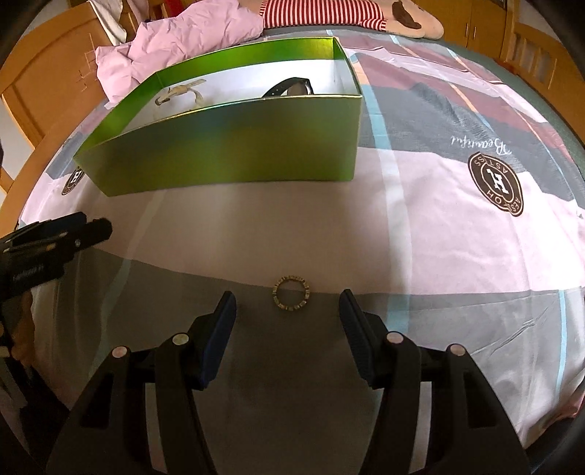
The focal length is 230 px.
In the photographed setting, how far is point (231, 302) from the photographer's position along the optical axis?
0.361 ft

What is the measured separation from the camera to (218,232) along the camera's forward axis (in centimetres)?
15.7

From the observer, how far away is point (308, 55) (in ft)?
0.74

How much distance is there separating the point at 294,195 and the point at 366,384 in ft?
0.45

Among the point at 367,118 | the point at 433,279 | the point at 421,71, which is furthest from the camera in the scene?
the point at 421,71

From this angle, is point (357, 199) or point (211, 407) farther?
point (357, 199)

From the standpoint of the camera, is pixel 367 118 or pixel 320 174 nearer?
pixel 320 174

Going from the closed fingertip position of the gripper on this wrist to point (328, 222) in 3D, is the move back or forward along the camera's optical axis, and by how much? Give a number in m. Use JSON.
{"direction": "forward", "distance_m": 0.021}

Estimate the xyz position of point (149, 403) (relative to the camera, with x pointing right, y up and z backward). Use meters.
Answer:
(-0.095, -0.113, -0.099)

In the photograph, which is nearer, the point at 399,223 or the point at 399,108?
the point at 399,223

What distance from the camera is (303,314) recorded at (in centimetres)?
12.4

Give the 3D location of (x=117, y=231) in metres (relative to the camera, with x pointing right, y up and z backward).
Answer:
(-0.169, 0.006, -0.174)

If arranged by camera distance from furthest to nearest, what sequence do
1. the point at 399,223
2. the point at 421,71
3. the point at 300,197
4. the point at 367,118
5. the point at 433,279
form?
the point at 421,71 > the point at 367,118 > the point at 300,197 > the point at 399,223 > the point at 433,279

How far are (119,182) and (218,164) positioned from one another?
0.12 m

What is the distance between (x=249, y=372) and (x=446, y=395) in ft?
0.33

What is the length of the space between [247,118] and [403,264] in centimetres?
13.3

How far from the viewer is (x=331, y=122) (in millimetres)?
121

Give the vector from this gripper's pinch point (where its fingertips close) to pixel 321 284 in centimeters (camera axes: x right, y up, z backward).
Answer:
(1.8, 0.9, -0.2)

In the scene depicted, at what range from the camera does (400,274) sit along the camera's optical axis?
127 mm

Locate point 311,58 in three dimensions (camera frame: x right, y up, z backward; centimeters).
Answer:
(2.9, 23.8, -22.8)

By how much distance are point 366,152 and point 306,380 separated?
181 millimetres

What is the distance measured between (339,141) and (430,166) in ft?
0.33

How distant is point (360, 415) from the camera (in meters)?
0.09

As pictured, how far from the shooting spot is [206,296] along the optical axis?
0.14m

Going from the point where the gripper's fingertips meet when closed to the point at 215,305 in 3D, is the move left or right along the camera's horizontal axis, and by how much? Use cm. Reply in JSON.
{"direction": "left", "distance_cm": 4.7}

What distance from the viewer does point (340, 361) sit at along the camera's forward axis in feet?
0.35

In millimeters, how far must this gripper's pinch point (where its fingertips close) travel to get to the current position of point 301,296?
6
